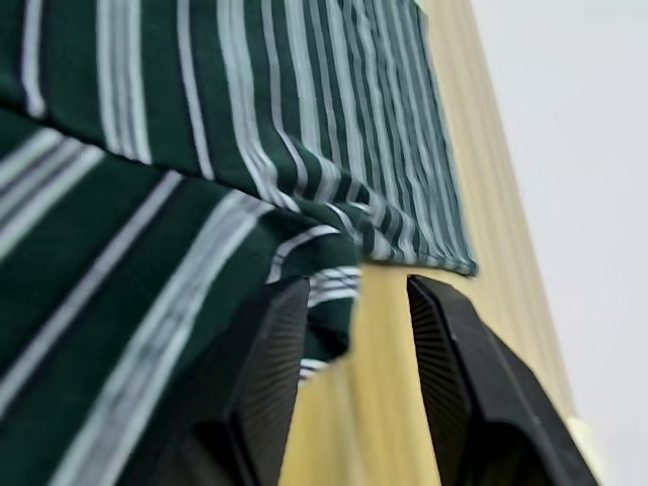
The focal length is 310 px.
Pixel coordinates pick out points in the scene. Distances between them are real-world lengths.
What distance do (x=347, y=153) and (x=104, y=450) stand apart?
19.2 cm

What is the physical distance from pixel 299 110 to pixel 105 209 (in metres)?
0.12

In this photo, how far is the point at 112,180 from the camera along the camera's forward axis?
110 millimetres

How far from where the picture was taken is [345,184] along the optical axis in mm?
185

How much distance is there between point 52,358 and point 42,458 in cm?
2.7

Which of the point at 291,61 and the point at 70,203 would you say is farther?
the point at 291,61

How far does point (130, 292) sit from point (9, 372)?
0.04 m

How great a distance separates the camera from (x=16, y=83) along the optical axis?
0.314ft

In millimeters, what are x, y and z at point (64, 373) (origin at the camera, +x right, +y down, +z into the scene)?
(-79, 34, 92)

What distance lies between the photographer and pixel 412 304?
8.8 cm

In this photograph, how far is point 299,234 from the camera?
0.470ft

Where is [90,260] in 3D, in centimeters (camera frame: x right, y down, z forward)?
(-7.9, 0.1, 10.2)

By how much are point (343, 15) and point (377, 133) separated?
96 millimetres

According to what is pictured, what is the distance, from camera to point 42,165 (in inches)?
3.89

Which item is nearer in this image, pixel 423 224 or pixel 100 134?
pixel 100 134

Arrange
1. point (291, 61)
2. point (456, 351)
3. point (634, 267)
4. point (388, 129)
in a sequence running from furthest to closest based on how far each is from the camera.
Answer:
point (634, 267)
point (388, 129)
point (291, 61)
point (456, 351)

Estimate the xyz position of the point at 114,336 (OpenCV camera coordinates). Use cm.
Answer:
(-7.0, 2.6, 10.1)

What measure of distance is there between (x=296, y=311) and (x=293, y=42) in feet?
0.59

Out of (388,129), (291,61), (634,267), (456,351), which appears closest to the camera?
(456,351)

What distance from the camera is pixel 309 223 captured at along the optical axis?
146 mm

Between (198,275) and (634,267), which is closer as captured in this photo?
(198,275)

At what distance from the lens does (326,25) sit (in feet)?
0.73

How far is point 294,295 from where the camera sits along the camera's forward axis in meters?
0.08
